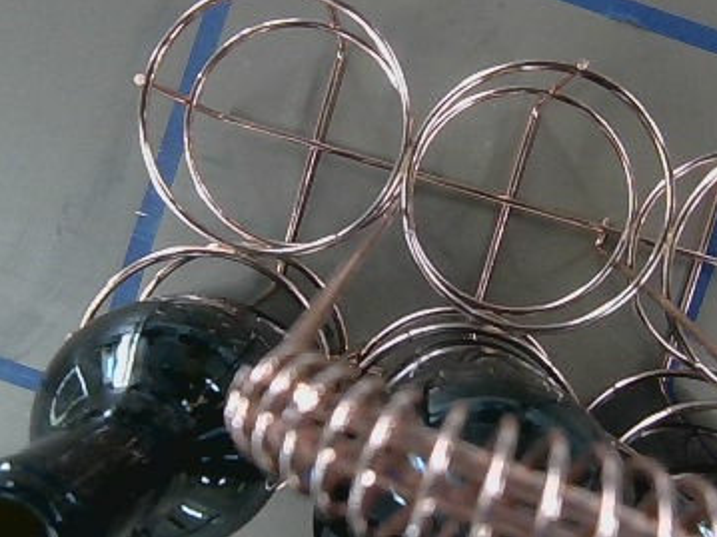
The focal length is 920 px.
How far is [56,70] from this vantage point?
0.42 m

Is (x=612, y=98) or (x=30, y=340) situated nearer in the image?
(x=612, y=98)

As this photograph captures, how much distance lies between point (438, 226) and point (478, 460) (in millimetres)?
318

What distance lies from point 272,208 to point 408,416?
1.060 feet

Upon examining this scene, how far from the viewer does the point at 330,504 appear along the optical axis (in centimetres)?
9.0

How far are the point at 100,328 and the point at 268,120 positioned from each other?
6.80 inches

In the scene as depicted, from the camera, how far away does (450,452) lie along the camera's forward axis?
9.0 centimetres

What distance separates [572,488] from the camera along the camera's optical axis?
0.09m

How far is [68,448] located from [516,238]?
0.26 meters

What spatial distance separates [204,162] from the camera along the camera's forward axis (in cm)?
41.3

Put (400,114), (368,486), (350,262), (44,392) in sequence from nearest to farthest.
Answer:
(368,486)
(44,392)
(350,262)
(400,114)

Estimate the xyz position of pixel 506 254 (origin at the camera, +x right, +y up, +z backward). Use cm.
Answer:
(6.5, 0.6, -40.1)

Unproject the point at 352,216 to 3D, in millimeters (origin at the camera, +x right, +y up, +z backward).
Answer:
(-2, 23, -407)

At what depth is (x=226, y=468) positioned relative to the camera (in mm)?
242

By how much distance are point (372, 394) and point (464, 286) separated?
0.31 m

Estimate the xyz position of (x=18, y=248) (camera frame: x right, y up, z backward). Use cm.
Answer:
(-15.1, 0.9, -42.3)

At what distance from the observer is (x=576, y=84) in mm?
394

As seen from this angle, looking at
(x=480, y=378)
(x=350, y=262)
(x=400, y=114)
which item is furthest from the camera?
(x=400, y=114)

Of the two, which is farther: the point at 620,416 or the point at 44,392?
the point at 620,416

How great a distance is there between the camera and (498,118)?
1.306 ft

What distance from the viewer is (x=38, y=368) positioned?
1.400 ft

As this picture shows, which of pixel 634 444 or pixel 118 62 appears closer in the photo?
pixel 634 444

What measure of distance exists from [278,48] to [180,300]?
17.6cm
